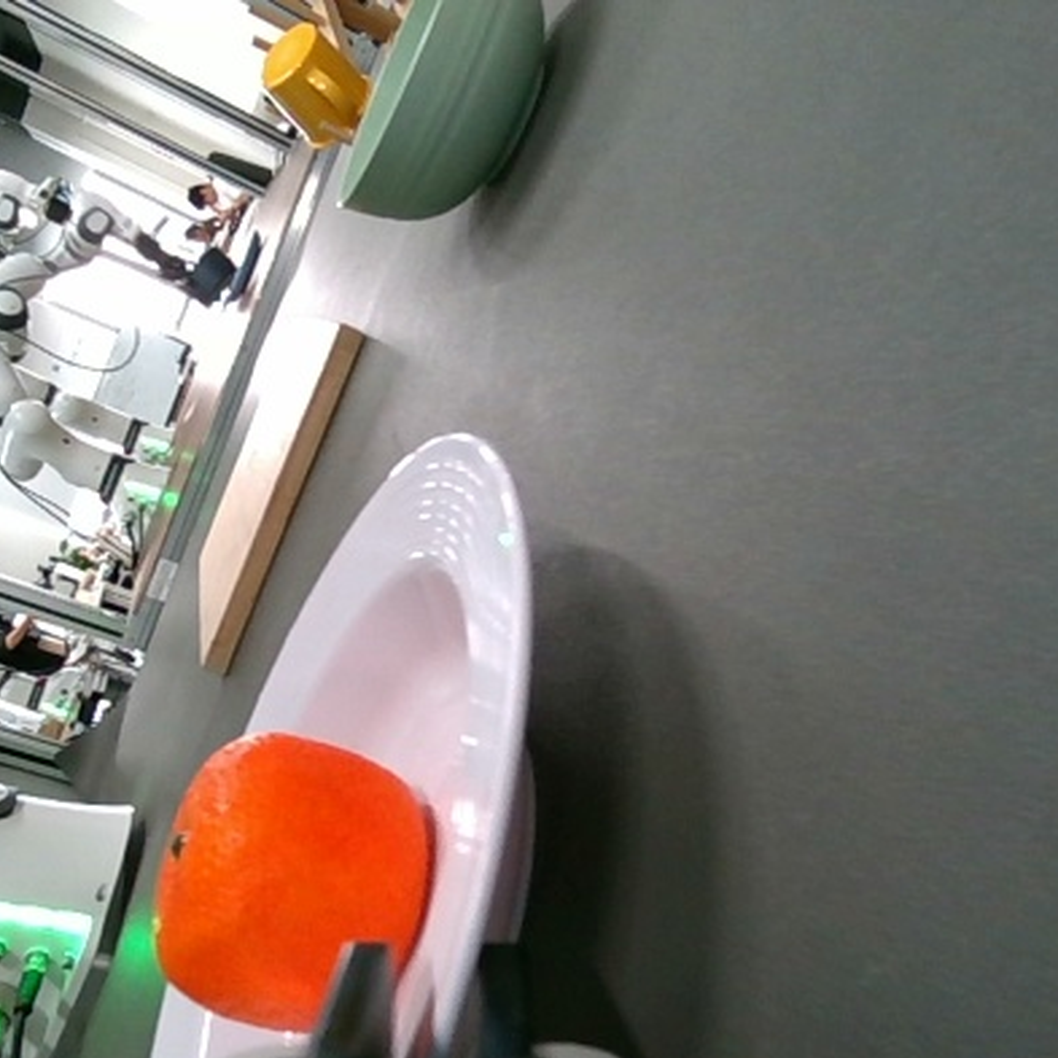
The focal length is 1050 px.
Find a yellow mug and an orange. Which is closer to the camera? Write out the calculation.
Yellow mug: pixel (321, 92), depth ≈ 85.6 cm
Orange: pixel (297, 860), depth ≈ 21.9 cm
Comparison: 21.9 < 85.6
Closer: orange
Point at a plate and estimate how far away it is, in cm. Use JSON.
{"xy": [399, 666], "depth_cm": 28.7}
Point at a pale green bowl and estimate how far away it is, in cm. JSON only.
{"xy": [459, 82], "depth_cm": 40.5}
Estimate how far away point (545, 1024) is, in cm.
19.0
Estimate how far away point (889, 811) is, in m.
0.133
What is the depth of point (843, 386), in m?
0.173
